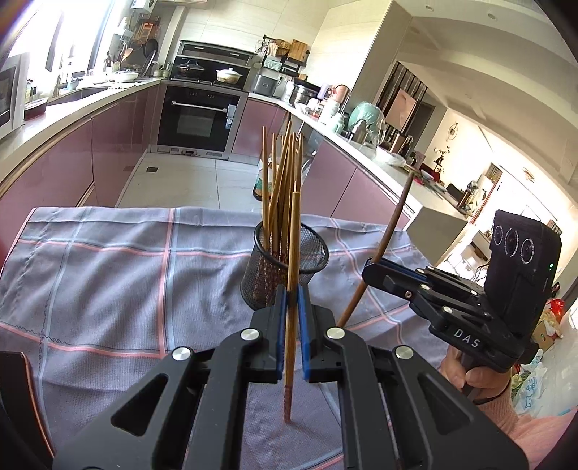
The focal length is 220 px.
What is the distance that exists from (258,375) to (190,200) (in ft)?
5.599

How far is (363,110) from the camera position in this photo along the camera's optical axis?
4.815 ft

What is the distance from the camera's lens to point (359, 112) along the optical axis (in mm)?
1494

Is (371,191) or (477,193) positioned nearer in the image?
(371,191)

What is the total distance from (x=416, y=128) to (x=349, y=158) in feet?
11.969

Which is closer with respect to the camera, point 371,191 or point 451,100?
point 371,191

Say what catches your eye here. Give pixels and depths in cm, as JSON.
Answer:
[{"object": "holder", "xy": [265, 280], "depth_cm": 24.3}]

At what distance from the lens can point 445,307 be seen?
0.369 feet

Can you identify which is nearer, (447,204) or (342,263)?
(342,263)

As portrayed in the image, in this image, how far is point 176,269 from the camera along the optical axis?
0.266 metres

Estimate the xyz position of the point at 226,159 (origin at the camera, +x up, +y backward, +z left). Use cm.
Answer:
(81.6, -230.5, 71.7)

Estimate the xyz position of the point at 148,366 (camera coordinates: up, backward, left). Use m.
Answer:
(-0.134, -0.160, 0.144)

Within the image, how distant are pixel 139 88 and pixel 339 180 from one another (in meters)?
1.449

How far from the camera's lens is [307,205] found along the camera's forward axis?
4.845 ft

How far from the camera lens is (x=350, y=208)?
108.3 cm

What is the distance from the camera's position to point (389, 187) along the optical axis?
0.849m

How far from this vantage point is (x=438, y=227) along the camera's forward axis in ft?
2.824

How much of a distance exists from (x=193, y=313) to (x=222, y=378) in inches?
8.11
